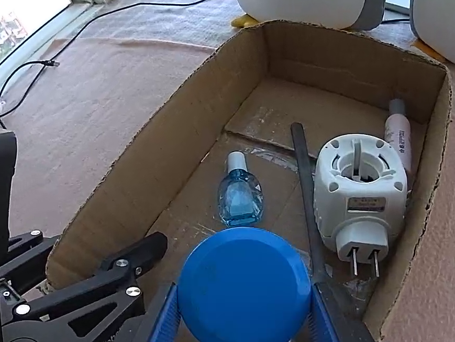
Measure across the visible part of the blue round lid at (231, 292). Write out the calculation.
Physical span ≈ 4.8 cm
Endpoints: (178, 292), (310, 292)
Span in pixels = 310 - 178 = 132 px
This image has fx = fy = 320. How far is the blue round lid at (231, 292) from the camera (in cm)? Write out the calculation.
Distance from the camera = focal length · physical span / span in pixels = 320 · 4.8 / 132 = 11.6 cm
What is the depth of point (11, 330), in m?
0.103
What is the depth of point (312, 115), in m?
0.257
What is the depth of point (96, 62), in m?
0.381
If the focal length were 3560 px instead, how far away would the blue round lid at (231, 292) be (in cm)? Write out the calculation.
Distance from the camera = focal length · physical span / span in pixels = 3560 · 4.8 / 132 = 129.5 cm
